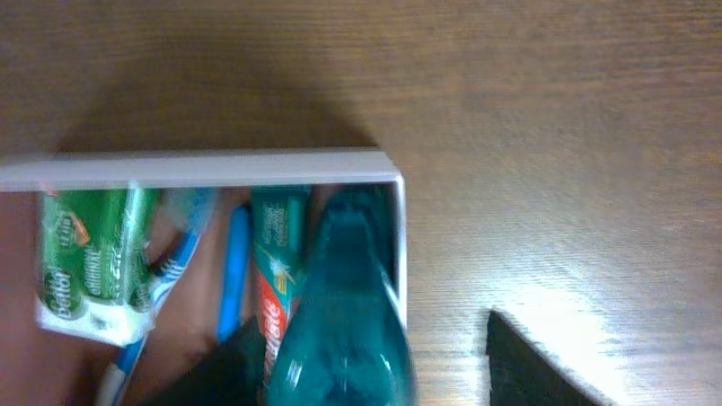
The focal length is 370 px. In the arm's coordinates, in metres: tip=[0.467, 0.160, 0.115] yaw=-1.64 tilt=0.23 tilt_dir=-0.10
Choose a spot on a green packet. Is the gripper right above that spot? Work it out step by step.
Green packet: at (94, 299)
Where the gripper would land: (357, 220)
Gap right in the picture ≈ -0.132 m
Gap up in the picture ≈ -0.032 m
Picture right, in the arm's axes = (cos(yaw), sin(yaw)) = (cos(-1.64), sin(-1.64)) = (-0.069, -0.998)
Picture up, in the arm's axes = (-sin(yaw), cos(yaw)) = (0.998, -0.069)
Move = gap right * picture right + gap up * picture up = -0.132 * (-0.069, -0.998) + (-0.032) * (0.998, -0.069) = (-0.023, 0.134) m
Goal = tip + move = (0.467, 0.160) + (-0.023, 0.134) = (0.444, 0.294) m
Distance to move = sqrt((-0.023)^2 + 0.134^2) = 0.136 m
Lined up (within 0.02 m)? 0.136 >= 0.02, so no
